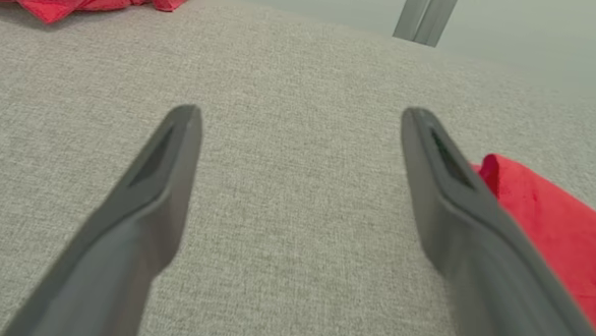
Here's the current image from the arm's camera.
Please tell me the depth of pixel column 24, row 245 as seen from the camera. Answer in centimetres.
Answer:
21.0
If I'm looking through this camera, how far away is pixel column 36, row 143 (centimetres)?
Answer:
24.8
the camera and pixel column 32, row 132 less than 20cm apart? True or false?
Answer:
false
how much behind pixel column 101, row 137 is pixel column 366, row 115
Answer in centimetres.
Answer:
7.2
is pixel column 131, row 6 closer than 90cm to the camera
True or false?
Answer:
true
